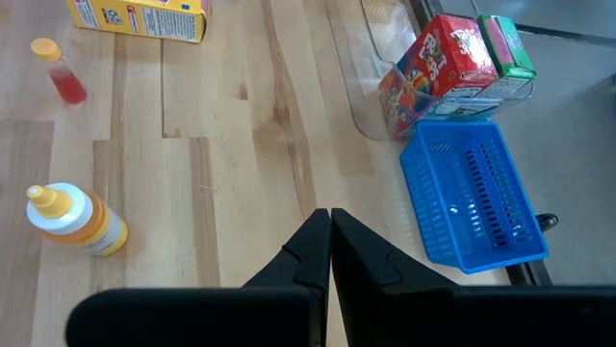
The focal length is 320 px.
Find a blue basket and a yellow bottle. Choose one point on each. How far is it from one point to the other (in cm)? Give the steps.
Blue basket: pixel (482, 236), depth ≈ 36.2 cm
Yellow bottle: pixel (69, 212), depth ≈ 17.4 cm
Difference in the image plane ≈ 34.1 cm
Depth difference = 36.2 - 17.4 = 18.8 cm
Distance = √(difference in the image plane² + depth difference²) = √(34.1² + 18.8²) = 38.9 cm
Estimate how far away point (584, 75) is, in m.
2.156
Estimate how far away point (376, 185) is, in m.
0.351
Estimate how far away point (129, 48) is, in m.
0.324
